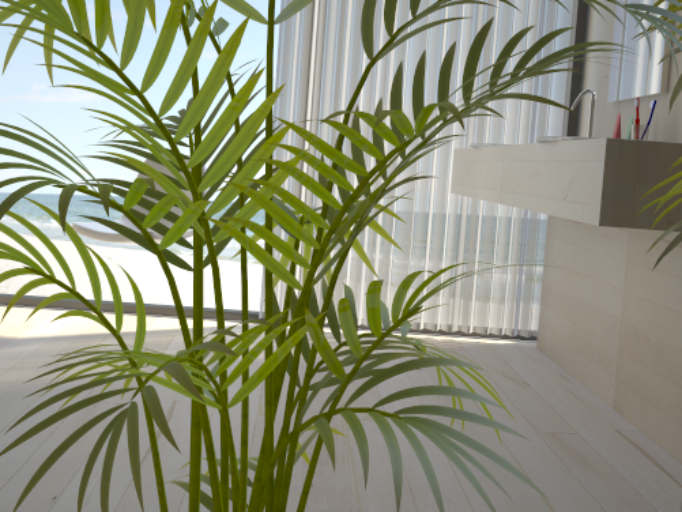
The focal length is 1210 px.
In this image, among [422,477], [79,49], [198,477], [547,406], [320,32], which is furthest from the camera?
[320,32]

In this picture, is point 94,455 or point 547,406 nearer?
point 94,455

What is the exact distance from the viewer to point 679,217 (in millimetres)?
2413

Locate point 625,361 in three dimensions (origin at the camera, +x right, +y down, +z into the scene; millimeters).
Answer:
(844, 313, 3575)

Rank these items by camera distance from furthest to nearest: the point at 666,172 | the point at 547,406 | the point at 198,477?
the point at 547,406 → the point at 666,172 → the point at 198,477

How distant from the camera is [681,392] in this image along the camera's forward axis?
3050 mm

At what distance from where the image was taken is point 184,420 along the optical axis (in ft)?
10.2

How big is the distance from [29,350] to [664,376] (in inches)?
79.7

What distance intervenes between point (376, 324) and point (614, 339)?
104 inches

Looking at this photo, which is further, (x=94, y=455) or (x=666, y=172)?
(x=666, y=172)

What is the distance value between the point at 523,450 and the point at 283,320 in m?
1.81

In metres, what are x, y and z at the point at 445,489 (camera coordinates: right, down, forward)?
(0.23, 0.50, 2.61)

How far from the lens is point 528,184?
10.4ft

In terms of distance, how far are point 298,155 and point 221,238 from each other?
0.18 metres

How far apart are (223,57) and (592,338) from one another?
306 centimetres

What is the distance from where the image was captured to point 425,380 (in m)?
3.93

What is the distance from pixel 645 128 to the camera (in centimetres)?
372

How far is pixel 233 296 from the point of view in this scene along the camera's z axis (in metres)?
15.3

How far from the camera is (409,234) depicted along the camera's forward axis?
4.88m

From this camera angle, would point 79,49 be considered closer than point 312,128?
Yes

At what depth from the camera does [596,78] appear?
15.5 feet

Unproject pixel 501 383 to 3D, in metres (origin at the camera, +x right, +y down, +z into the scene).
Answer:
(0.53, 0.42, 3.99)

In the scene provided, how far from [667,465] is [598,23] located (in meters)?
2.30
